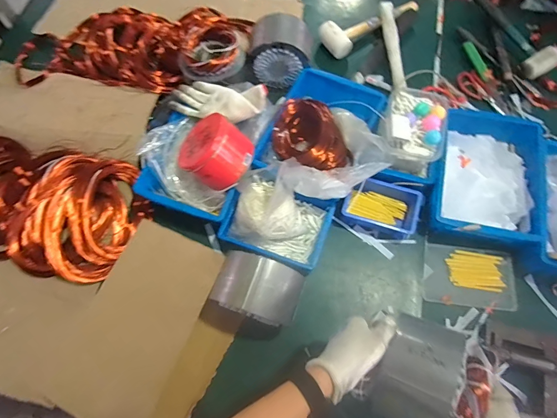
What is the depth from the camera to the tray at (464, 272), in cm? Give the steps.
Edges: (423, 271), (515, 283)
Physical size across the view ≈ 19.2 cm
Size in pixels = √((515 − 423)² + (283 − 271)²) = 93 px
Focal length ≈ 340 px
Depth = focal length × physical size / size in pixels = 340 × 19.2 / 93 = 70.2 cm
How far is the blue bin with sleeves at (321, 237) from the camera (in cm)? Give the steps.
Edges: (228, 212), (323, 247)
Physical size across the view ≈ 19.8 cm
Size in pixels = √((323 − 228)² + (247 − 212)²) = 101 px
Depth = focal length × physical size / size in pixels = 340 × 19.8 / 101 = 66.7 cm
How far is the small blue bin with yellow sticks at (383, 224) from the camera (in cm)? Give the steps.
Edges: (343, 199), (419, 220)
Physical size across the view ≈ 16.6 cm
Size in pixels = √((419 − 343)² + (220 − 199)²) = 79 px
Depth = focal length × physical size / size in pixels = 340 × 16.6 / 79 = 71.4 cm
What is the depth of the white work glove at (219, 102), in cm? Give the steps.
Edges: (169, 101), (266, 105)
Physical size across the view ≈ 20.5 cm
Size in pixels = √((266 − 169)² + (105 − 101)²) = 97 px
Depth = focal length × physical size / size in pixels = 340 × 20.5 / 97 = 71.9 cm
